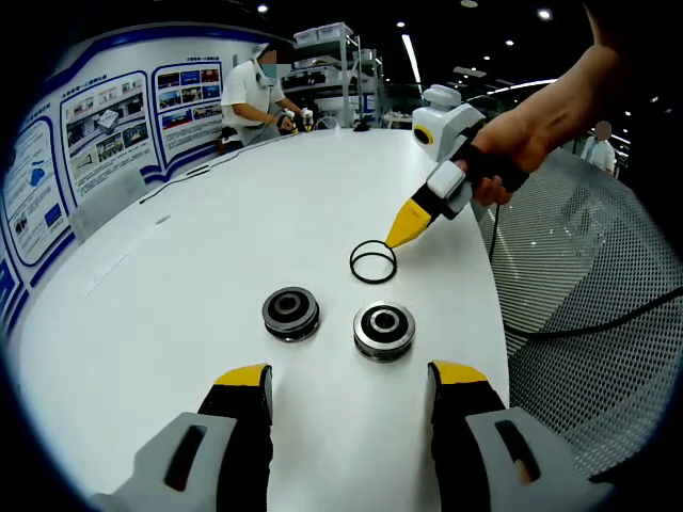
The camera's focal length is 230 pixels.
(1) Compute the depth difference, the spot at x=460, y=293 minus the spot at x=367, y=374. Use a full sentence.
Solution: The depth offset of the spot at x=460, y=293 relative to the spot at x=367, y=374 is 5.0 cm.
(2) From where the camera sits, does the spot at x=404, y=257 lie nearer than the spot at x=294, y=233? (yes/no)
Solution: yes
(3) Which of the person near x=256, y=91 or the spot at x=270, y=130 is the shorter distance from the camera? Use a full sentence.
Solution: Of the person near x=256, y=91 and the spot at x=270, y=130, the shallower in depth is the person near x=256, y=91.
